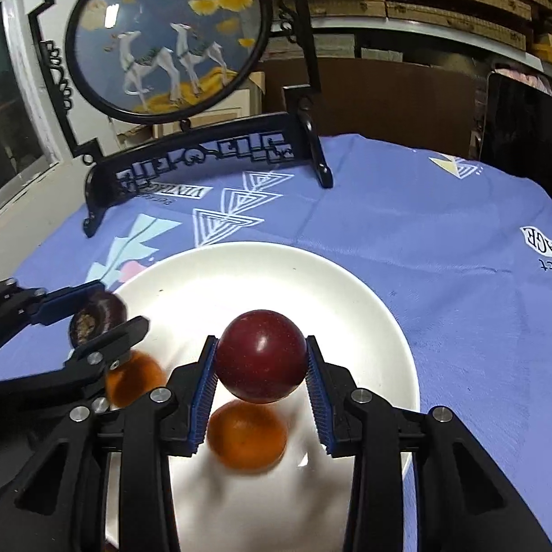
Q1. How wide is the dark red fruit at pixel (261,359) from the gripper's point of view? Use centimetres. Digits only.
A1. 3.5

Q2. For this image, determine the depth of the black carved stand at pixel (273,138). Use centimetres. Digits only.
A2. 38.8

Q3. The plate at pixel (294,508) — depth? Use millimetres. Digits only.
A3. 119

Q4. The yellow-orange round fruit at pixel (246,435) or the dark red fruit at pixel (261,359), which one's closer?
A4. dark red fruit

